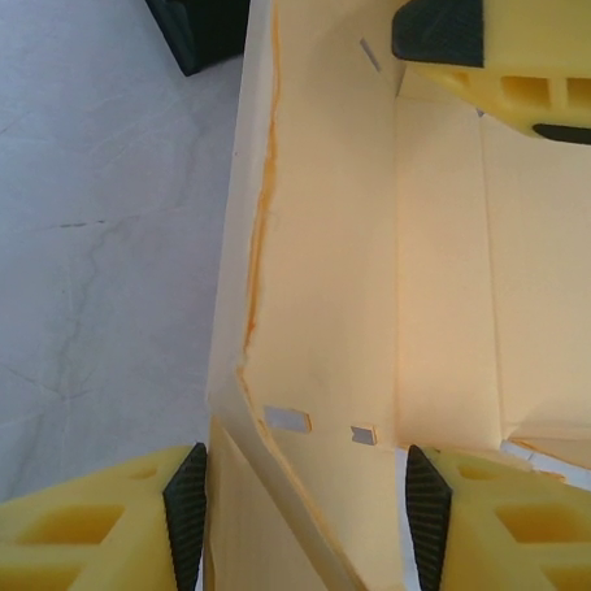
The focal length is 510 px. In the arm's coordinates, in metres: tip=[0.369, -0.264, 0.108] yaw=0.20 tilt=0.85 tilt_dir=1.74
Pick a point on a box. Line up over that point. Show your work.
Box: at (443, 278)
Spot straight below the gripper: (308, 473)
Gap right in the image ≈ 0.054 m
Gap up in the image ≈ 0.072 m
Image right, in the arm's axes = (cos(yaw), sin(yaw)) = (cos(0.20), sin(0.20)) = (0.980, 0.199)
Image up, in the arm's axes = (-sin(yaw), cos(yaw)) = (-0.199, 0.980)
Move = gap right · image right + gap up · image up = 0.054 · (0.980, 0.199) + 0.072 · (-0.199, 0.980) = (0.039, 0.081) m
Target = tip + move = (0.369, -0.264) + (0.039, 0.081) = (0.408, -0.183) m
Distance to move = √(0.039² + 0.081²) = 0.090 m
Already lined up (within 0.02 m)? 0.090 ≥ 0.02, so no
